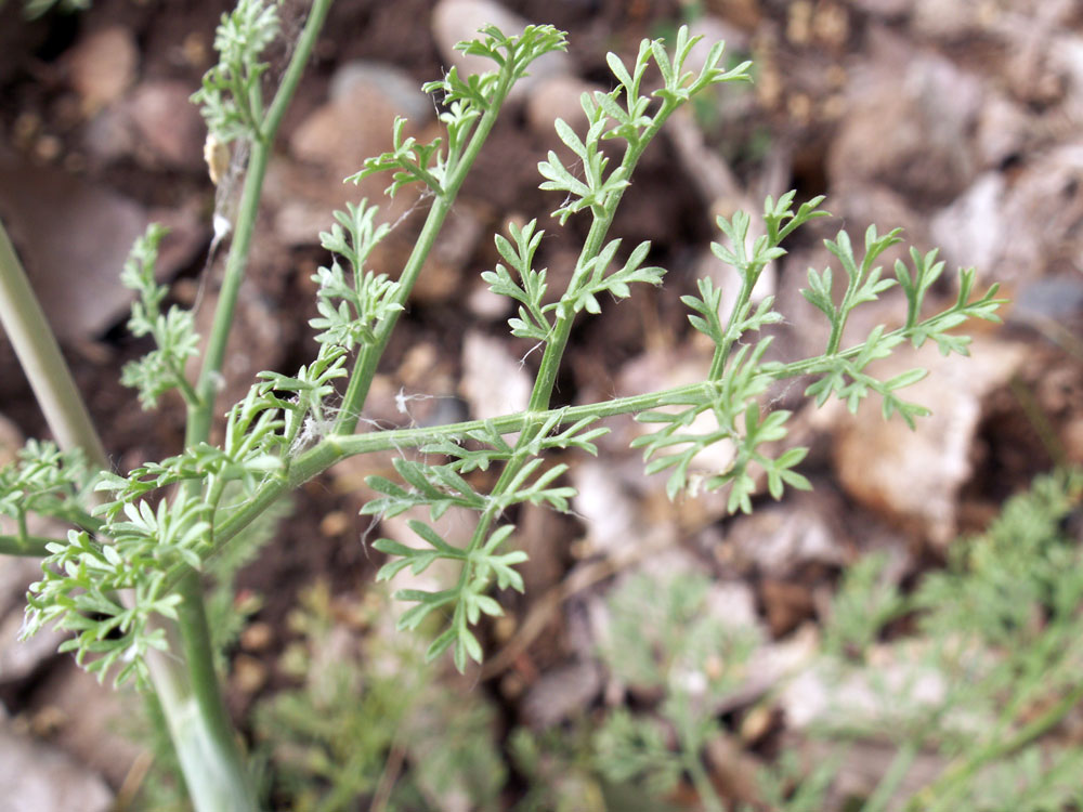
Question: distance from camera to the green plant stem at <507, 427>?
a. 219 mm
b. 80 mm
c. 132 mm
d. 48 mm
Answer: c

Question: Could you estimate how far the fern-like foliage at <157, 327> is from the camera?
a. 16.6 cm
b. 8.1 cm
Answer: a

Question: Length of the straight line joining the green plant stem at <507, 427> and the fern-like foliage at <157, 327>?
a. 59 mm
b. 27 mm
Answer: a

